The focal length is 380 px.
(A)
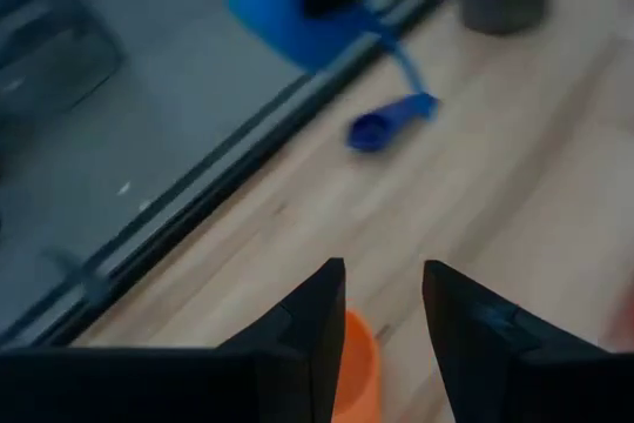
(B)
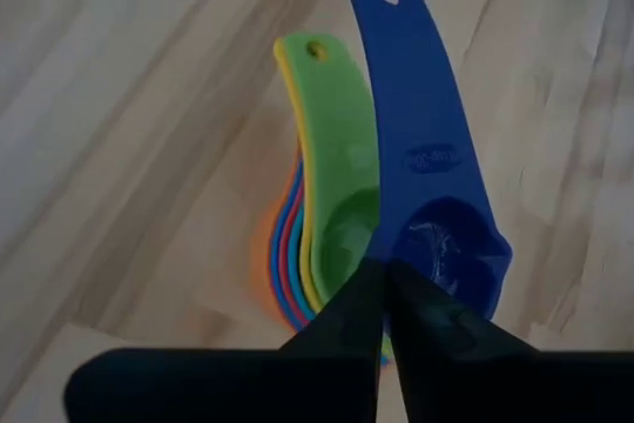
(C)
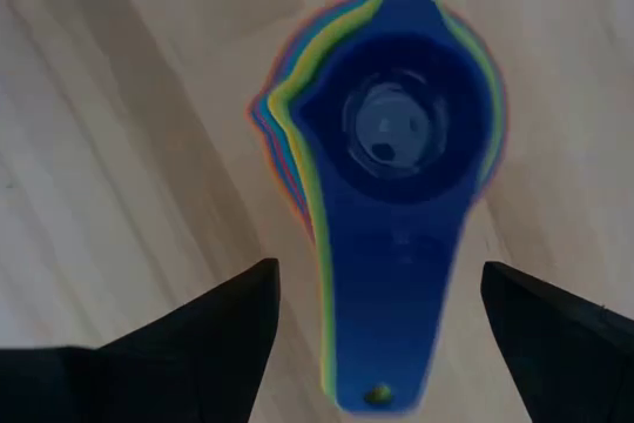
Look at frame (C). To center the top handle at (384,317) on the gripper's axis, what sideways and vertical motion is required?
Left by 0.1 cm, down by 1.5 cm

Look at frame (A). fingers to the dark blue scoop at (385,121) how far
Around 36.4 cm

